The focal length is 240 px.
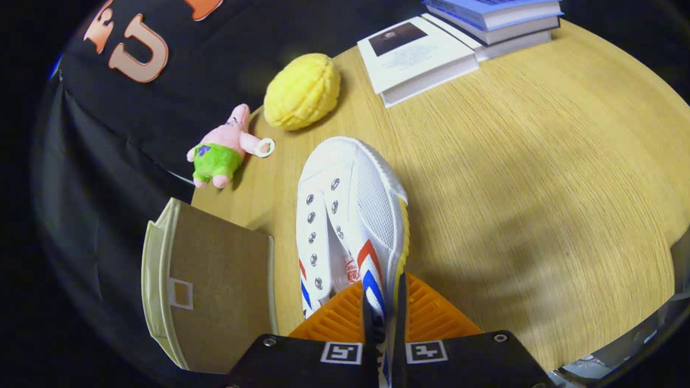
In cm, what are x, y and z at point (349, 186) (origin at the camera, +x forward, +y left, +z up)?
(14.3, -0.2, 0.5)

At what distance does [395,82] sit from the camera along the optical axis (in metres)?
0.310

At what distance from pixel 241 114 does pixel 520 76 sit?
63.5 cm

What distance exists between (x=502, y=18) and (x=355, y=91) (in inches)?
11.45

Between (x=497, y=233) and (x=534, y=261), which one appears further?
(x=497, y=233)

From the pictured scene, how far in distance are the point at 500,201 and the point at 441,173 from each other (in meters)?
0.074

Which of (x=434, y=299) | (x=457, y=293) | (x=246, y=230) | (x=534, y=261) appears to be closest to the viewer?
(x=434, y=299)

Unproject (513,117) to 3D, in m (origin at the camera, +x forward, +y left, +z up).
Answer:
(0.215, -0.188, 0.099)

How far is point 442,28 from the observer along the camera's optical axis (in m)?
0.326

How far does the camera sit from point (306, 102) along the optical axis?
1.196 feet

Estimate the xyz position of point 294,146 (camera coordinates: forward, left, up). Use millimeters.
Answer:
(444, 97, 99)

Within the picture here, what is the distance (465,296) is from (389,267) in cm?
11.3

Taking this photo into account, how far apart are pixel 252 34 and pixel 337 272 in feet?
2.462

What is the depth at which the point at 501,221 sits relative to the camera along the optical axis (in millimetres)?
186

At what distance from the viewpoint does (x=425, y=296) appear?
0.355ft

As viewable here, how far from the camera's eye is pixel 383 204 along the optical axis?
131 mm

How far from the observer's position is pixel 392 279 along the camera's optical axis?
11.9cm

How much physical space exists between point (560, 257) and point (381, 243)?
16.1 cm

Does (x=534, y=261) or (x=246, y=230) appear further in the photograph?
(x=246, y=230)

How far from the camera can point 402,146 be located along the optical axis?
0.959 ft

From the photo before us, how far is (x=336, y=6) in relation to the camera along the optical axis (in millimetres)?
469

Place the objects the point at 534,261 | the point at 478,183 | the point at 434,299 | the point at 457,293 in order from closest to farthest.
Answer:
the point at 434,299, the point at 534,261, the point at 457,293, the point at 478,183
